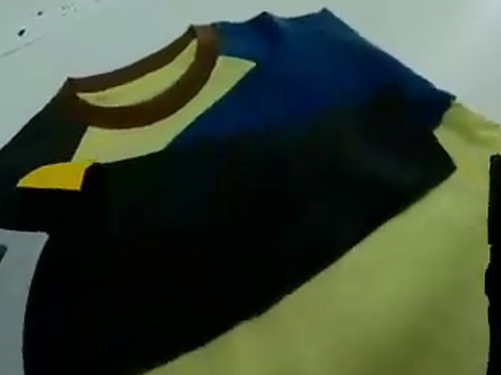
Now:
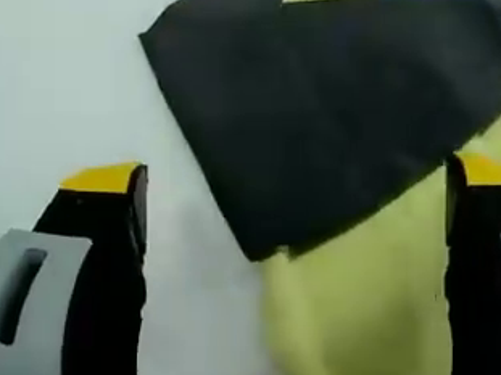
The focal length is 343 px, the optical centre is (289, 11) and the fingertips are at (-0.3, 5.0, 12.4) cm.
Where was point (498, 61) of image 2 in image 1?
[286, 241]
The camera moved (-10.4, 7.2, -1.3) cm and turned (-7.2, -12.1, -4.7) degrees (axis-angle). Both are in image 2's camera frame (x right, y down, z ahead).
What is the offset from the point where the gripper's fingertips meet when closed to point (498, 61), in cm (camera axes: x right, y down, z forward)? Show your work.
Same point in image 1: (286, 241)
Lens distortion: too large to triangulate
Depth by eye: about 17.9 cm
Right of the camera: about 12.7 cm
Down from the camera: about 3.1 cm
From the fingertips = (right, down, depth) - fingertips = (12.7, 3.1, 17.9) - (-0.3, 5.0, 12.4) = (13.0, -1.9, 5.5) cm
Between the fingers? no
